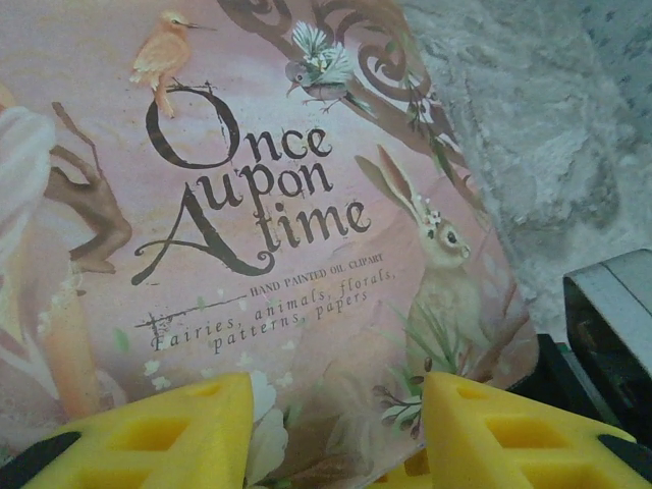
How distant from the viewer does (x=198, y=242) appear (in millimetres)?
101

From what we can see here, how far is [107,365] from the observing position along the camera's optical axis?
0.281ft

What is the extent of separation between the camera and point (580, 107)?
43.2cm

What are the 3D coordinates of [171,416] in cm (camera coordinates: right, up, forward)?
(-2.7, -3.1, 7.1)

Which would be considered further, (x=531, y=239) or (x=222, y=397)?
(x=531, y=239)

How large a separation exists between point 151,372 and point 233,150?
0.062 m

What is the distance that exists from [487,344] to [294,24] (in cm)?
12.9

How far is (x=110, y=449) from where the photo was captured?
6.0 cm

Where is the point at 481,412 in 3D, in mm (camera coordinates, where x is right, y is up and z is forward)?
(28, -29, 70)

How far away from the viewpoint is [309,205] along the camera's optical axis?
4.64 inches

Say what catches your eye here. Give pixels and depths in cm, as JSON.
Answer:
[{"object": "pink packet", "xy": [255, 204], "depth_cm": 11.0}]

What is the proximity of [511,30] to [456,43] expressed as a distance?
0.108 meters

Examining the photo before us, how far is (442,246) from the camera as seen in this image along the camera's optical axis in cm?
13.8

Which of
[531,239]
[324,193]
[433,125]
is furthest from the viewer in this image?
[531,239]

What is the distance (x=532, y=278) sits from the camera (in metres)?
0.298

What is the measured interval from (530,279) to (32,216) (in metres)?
0.304

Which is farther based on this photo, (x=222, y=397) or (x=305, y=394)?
(x=305, y=394)

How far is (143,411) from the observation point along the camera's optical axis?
72 mm
